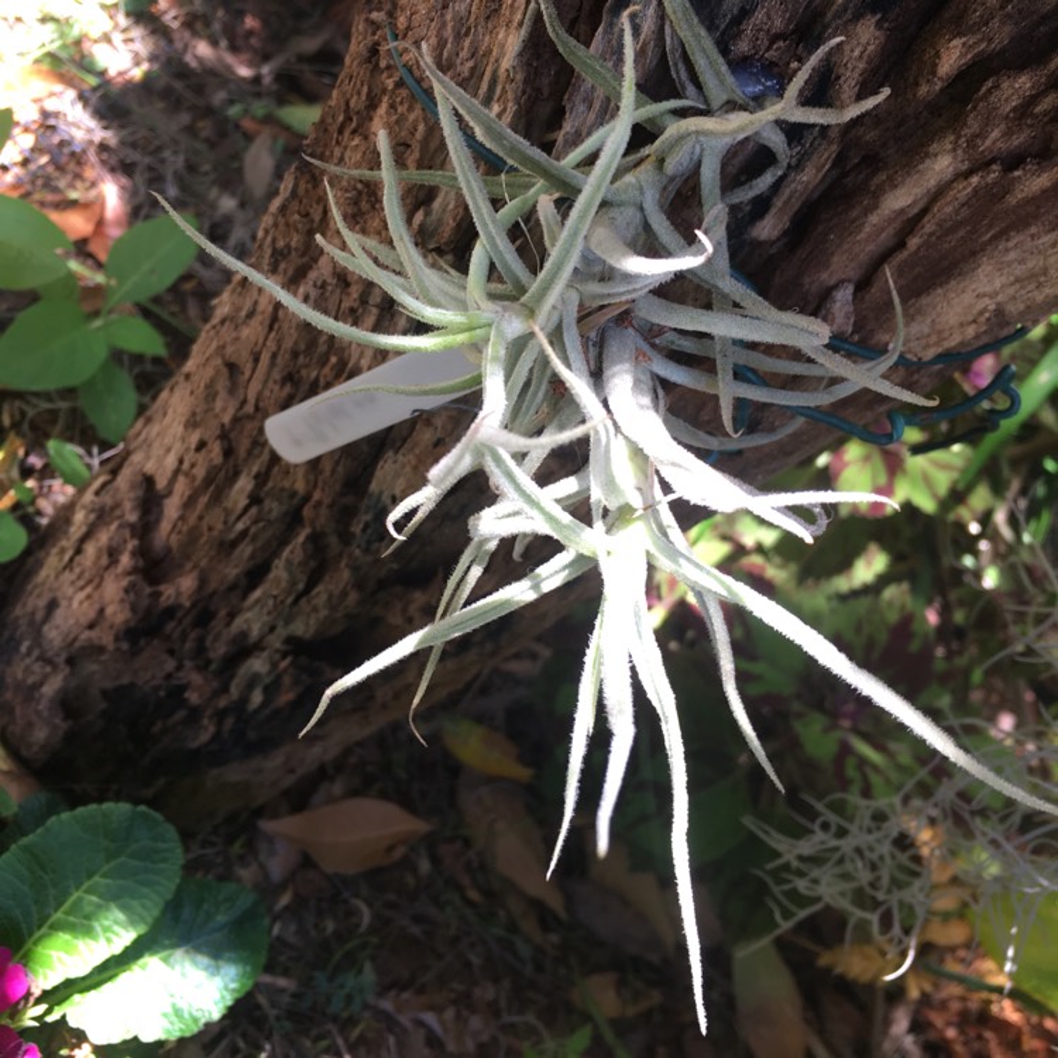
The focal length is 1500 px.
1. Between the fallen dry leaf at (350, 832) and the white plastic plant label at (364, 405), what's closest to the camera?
white plastic plant label
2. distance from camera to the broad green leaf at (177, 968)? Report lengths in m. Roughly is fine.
0.68
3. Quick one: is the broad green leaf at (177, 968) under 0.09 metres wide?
Yes.
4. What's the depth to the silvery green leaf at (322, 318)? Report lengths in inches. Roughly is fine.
16
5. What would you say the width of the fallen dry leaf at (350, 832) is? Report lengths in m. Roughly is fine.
0.04
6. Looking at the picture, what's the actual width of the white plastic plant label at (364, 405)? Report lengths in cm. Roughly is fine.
2
